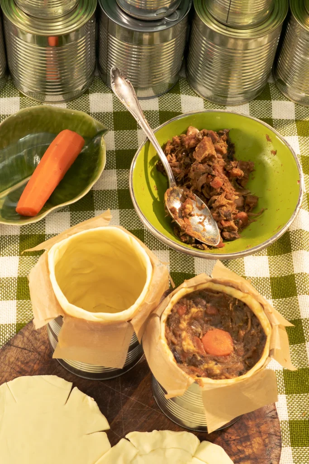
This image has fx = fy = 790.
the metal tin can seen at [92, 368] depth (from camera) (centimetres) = 64.6
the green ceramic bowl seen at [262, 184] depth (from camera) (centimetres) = 78.6
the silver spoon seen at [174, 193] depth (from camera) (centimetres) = 76.3
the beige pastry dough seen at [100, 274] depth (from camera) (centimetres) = 66.4
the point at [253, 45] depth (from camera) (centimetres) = 80.1
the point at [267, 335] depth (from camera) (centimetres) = 60.1
